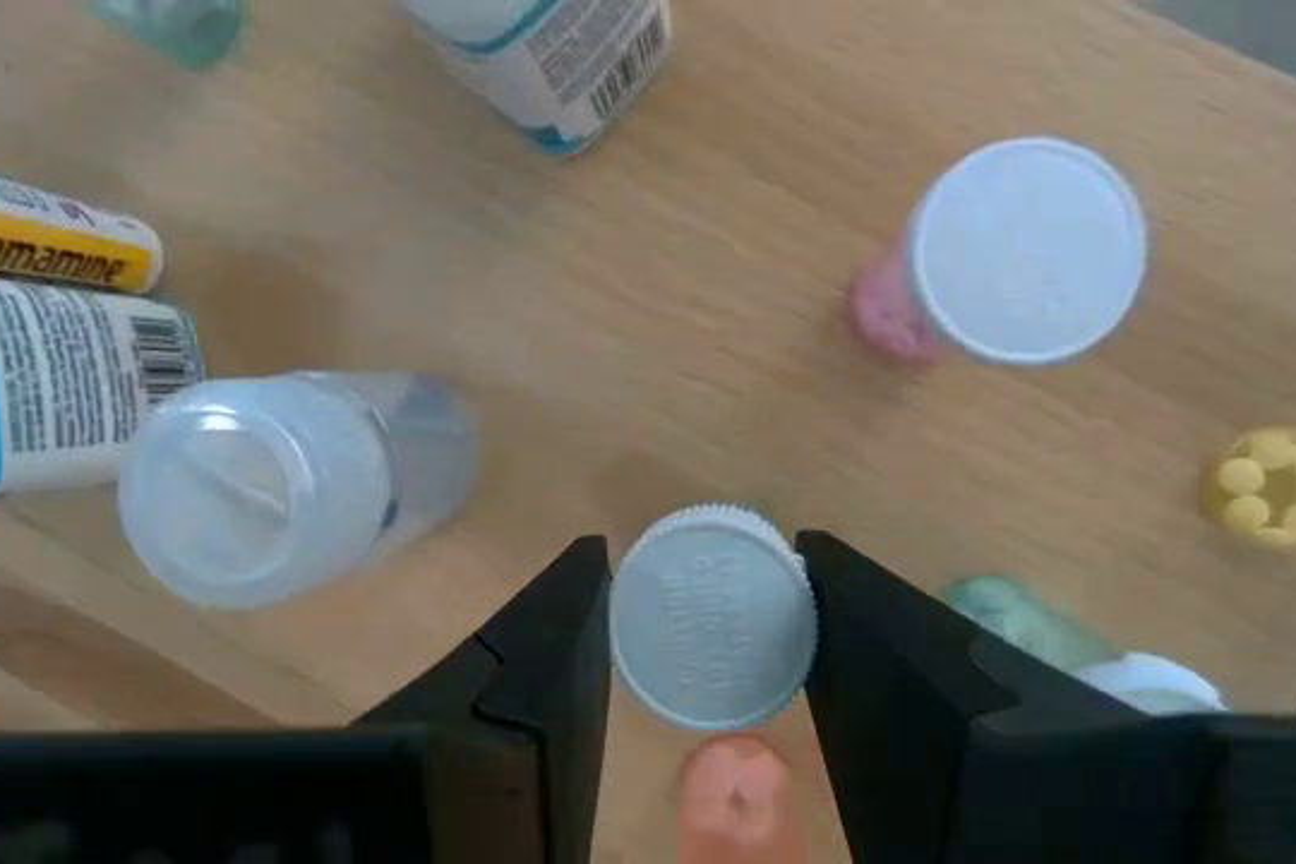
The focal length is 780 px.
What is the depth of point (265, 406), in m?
0.10
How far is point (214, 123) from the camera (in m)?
0.17
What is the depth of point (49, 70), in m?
0.17
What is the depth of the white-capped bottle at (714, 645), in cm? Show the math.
True size ≈ 2.7 cm
Edges: (714, 505), (714, 728)
Size in the image = 728 - 505 = 223 px
Distance = focal length · true size / size in the image = 780 · 2.7 / 223 = 9.4 cm
